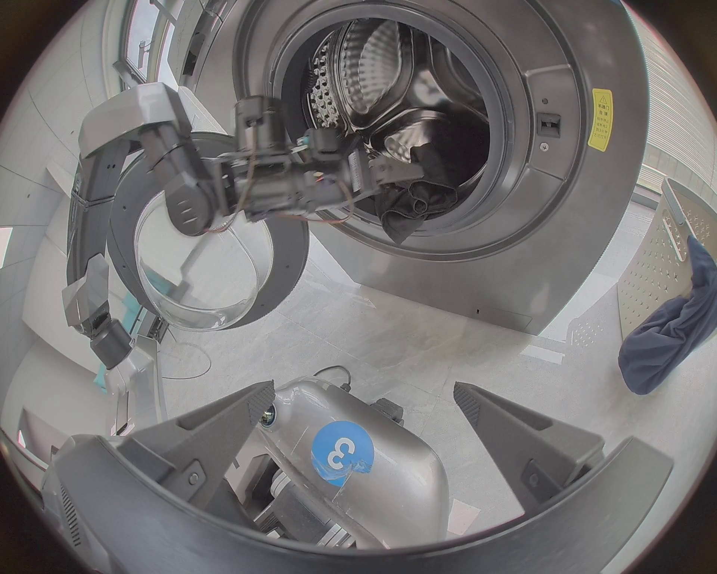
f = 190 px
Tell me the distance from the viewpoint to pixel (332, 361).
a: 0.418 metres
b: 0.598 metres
b

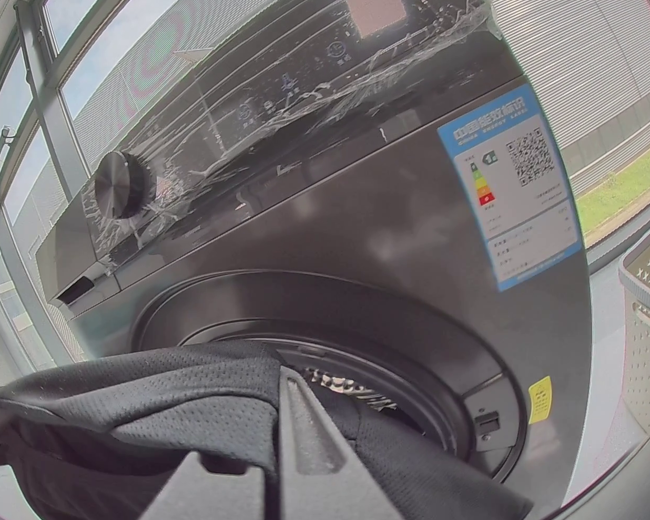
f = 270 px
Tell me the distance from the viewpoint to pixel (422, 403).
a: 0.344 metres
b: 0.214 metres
b

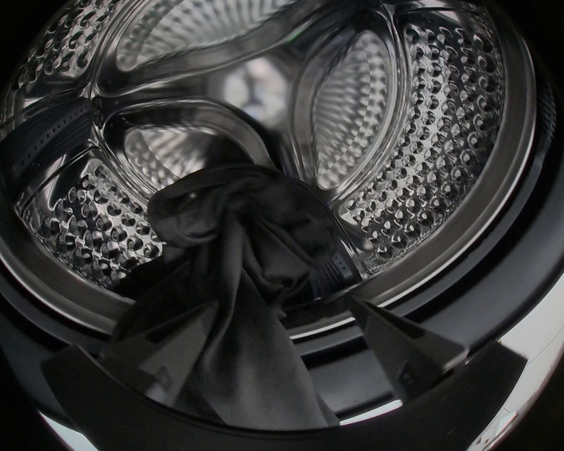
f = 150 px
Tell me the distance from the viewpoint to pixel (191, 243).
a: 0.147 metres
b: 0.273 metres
a

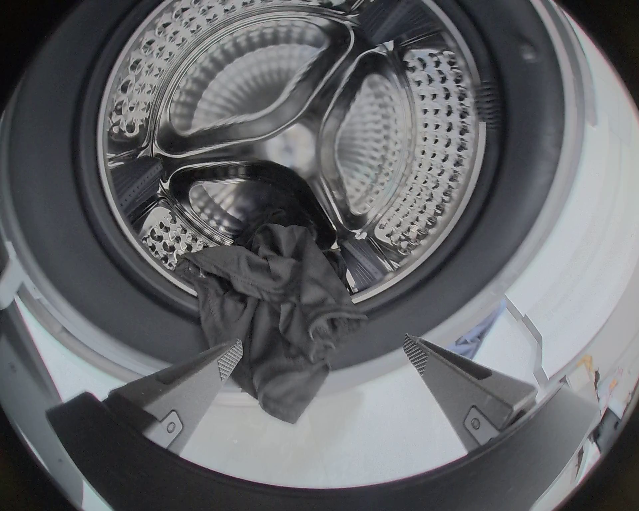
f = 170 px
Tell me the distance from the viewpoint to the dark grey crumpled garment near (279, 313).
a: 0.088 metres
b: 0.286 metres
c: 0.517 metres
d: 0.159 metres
d

